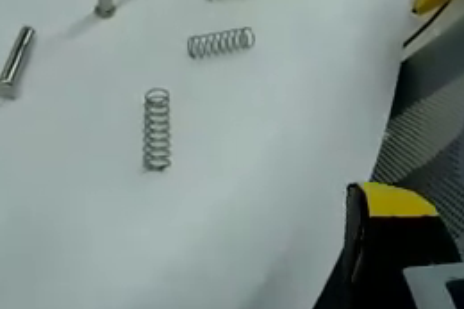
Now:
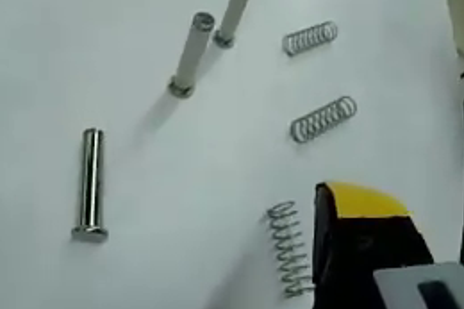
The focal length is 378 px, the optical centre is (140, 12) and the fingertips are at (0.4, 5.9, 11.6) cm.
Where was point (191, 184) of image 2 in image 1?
[92, 73]
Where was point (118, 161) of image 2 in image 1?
[41, 53]
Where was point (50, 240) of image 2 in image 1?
out of view
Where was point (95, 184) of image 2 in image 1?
[19, 58]
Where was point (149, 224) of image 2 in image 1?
[52, 96]
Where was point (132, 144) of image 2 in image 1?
[54, 45]
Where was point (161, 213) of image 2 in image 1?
[62, 88]
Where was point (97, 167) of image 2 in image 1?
[24, 48]
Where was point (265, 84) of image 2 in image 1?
[179, 17]
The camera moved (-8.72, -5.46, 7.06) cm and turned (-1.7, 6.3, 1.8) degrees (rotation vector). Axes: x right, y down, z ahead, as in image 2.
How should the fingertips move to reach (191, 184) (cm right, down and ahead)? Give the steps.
In image 1: (92, 73)
Lens distortion: noticeable, but triangulation still works here
With the camera's turn undone = (92, 73) rotated by (1.7, -6.3, -1.8) degrees = (51, 65)
Disparity in x = 51 - 191 = -140 px
Pixels from centre = 51 - 140 = -89 px
Depth = (focal length · move right - pixels from centre · move ahead) / disparity = (378 · (-8.72) - (-89) · 7.06) / (-140) = (-3296.16 - (-628.34)) / (-140) = -2667.82 / (-140) = 19.1 cm
Right of the camera ≈ 2.8 cm
Down from the camera ≈ 9.5 cm
Offset = (right, down, depth) - fingertips = (2.8, 9.5, 19.1) - (0.4, 5.9, 11.6) = (2.4, 3.6, 7.5) cm
If I closed now, would that point be between the fingertips? no
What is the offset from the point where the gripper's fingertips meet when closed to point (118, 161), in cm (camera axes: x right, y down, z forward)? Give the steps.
In image 1: (41, 53)
Lens distortion: small
With the camera's turn undone = (41, 53) rotated by (1.7, -6.3, -1.8) degrees = (-3, 47)
Disparity in x = -3 - 118 = -121 px
Pixels from centre = -3 - 140 = -143 px
Depth = (focal length · move right - pixels from centre · move ahead) / disparity = (378 · (-8.72) - (-143) · 7.06) / (-121) = (-3296.16 - (-1009.58)) / (-121) = -2286.58 / (-121) = 18.9 cm
Right of the camera ≈ -1.2 cm
Down from the camera ≈ 7.9 cm
Offset = (right, down, depth) - fingertips = (-1.2, 7.9, 18.9) - (0.4, 5.9, 11.6) = (-1.6, 2.0, 7.3) cm
If I closed now, would that point be between the fingertips? no
